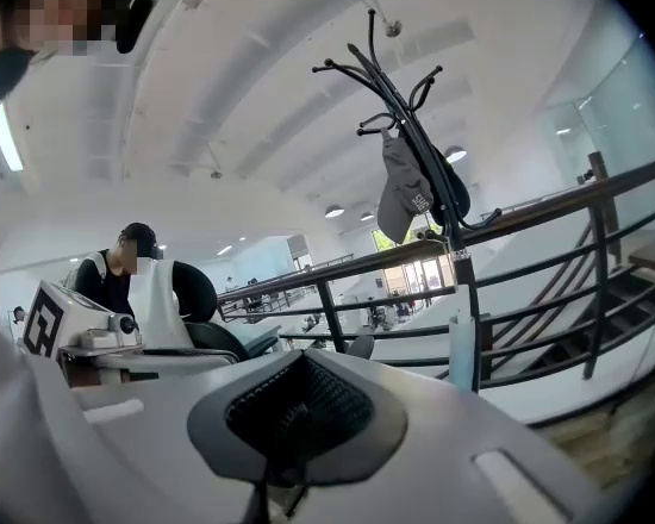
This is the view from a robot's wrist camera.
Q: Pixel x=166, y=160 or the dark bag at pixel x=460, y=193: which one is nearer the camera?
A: dark bag at pixel x=460, y=193
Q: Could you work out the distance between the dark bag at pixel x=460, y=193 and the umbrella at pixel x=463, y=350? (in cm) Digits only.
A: 40
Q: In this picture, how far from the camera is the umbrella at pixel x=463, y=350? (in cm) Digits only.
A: 37
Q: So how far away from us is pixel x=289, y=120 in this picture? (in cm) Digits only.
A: 275
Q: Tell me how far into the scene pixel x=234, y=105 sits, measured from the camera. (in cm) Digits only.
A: 196
